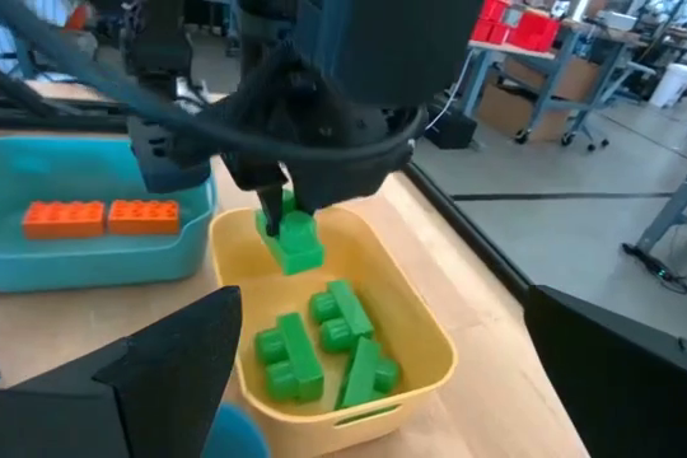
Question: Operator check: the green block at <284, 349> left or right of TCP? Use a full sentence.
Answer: From the hand's current position, the green block at <284, 349> is to the left.

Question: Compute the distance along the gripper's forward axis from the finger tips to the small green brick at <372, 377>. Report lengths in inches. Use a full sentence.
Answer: Ignoring sideways offset, the small green brick at <372, 377> is ahead of the fingertips along the gripper's pointing direction by 5.8 in.

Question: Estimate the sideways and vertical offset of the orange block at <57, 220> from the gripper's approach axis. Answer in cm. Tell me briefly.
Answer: Shift 27.5 cm to the left and 6.8 cm down.

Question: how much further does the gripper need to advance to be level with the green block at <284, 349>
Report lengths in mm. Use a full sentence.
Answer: The remaining forward travel before the fingers are even with the green block at <284, 349> is 161 mm.

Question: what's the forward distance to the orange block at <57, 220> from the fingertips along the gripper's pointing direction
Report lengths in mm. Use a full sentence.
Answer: Ignoring sideways offset, the orange block at <57, 220> is ahead of the fingertips along the gripper's pointing direction by 256 mm.

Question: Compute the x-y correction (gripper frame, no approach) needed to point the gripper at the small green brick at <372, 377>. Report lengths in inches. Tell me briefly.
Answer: You'd move 0.4 in to the right and 5.9 in down.

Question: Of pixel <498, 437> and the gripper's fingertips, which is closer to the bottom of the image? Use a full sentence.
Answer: Pixel <498, 437> is nearer the bottom of the image than the gripper's fingertips.

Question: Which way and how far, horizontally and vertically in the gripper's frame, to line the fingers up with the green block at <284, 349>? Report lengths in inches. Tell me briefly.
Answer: Move 2.2 in to the left and 5.4 in down.

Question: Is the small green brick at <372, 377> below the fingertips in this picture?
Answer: Yes.

